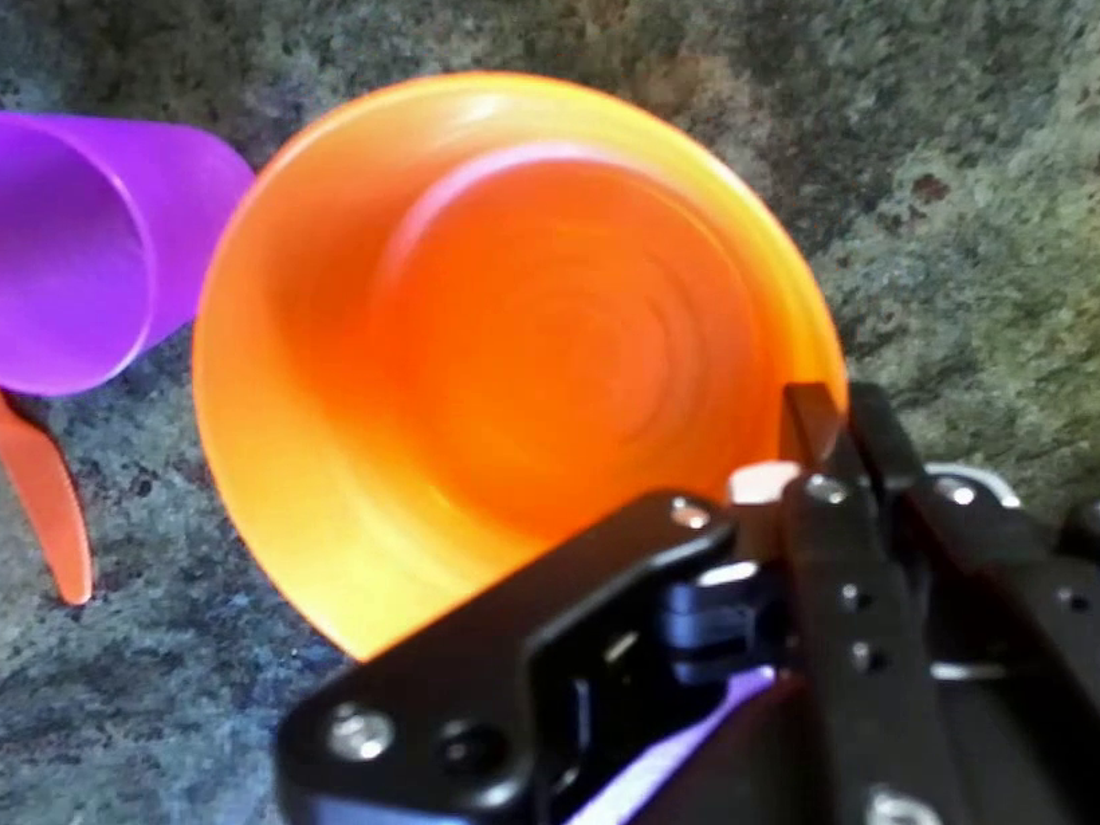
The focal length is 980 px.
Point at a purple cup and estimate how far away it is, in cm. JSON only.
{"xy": [55, 213], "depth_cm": 31.3}
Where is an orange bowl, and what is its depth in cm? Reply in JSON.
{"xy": [514, 321], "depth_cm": 21.2}
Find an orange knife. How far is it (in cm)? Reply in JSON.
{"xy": [26, 448], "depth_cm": 37.5}
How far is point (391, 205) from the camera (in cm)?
19.5
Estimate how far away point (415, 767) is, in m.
0.083
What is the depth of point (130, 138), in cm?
27.5
